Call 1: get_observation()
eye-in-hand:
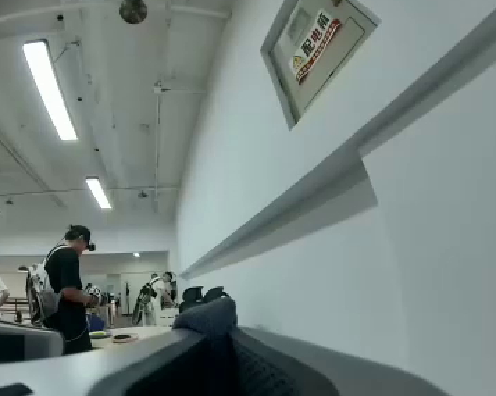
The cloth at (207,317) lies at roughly 9 centimeters from the camera.
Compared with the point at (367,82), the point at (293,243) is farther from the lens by 55 centimeters.
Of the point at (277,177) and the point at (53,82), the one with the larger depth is the point at (53,82).
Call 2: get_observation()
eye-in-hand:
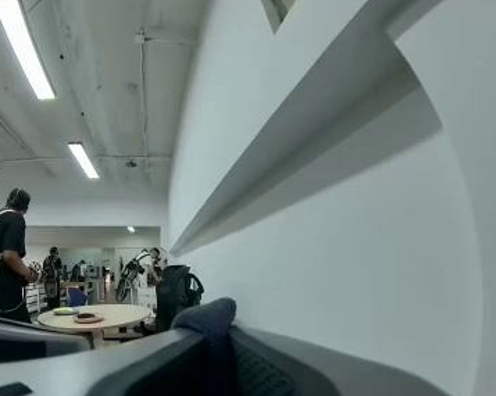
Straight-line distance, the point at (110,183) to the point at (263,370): 527 centimeters.
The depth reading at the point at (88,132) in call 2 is 286 centimeters.
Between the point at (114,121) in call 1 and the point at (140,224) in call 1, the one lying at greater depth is the point at (140,224) in call 1.
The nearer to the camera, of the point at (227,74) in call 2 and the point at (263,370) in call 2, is the point at (263,370) in call 2.
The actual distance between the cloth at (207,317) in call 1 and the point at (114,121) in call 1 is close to 316 centimeters.
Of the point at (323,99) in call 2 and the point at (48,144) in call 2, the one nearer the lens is the point at (323,99) in call 2.
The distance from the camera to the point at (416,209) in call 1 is 43 centimeters.
